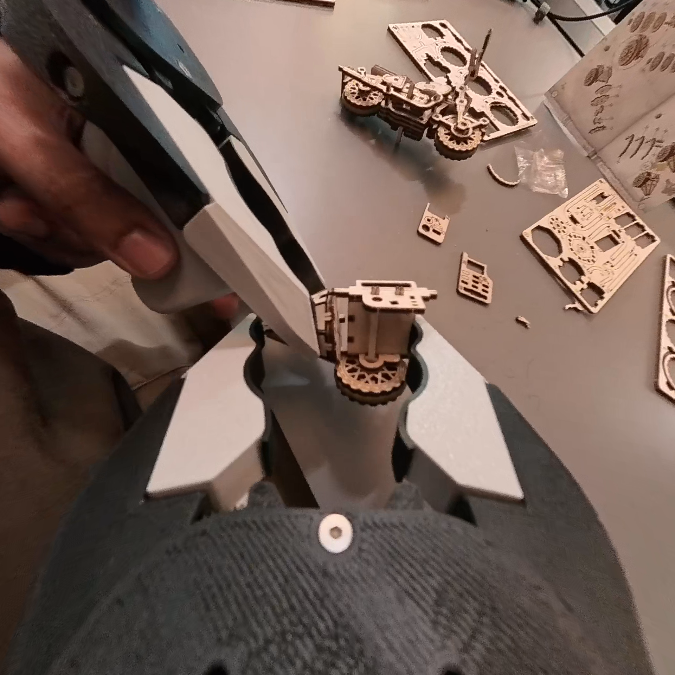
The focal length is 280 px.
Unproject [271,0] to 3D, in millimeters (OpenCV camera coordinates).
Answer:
(-61, -314, 264)

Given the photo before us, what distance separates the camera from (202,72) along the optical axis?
0.13 m

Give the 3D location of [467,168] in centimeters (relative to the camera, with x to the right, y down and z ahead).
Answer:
(11.9, -15.5, 26.1)

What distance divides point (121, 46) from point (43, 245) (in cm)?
8.6

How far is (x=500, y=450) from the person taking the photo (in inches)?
2.69

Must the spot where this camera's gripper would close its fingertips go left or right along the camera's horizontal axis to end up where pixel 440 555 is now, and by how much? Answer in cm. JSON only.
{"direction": "right", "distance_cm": 1.7}

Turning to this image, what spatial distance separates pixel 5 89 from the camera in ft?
0.26

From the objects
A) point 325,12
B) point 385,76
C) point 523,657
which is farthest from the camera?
point 325,12

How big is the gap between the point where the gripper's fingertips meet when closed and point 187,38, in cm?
26.0

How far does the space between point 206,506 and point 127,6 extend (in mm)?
147

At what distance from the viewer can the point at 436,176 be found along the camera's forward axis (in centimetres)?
24.8

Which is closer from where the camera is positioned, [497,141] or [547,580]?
[547,580]

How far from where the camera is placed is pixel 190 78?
10.5 cm

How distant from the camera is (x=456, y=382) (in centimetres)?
8.8

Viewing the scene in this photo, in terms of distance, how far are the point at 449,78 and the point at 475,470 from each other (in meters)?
0.38

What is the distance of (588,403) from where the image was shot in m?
0.21

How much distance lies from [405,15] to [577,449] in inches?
18.14

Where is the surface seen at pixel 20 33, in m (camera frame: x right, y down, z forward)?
(-0.071, -0.068, 0.064)

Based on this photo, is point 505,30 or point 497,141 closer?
point 497,141

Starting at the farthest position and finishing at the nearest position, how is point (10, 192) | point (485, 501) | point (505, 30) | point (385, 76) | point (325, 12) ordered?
point (505, 30)
point (325, 12)
point (385, 76)
point (10, 192)
point (485, 501)

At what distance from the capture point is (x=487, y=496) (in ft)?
0.20

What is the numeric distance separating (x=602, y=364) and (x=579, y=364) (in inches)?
0.98

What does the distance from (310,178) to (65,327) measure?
0.21 m

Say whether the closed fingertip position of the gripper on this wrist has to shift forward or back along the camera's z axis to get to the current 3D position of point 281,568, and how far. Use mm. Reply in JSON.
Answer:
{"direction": "back", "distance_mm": 107}

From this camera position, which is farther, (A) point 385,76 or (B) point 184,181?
(A) point 385,76

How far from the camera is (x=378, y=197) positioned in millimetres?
223

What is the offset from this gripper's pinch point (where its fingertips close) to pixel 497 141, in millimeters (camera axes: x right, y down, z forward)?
(162, -184, 134)
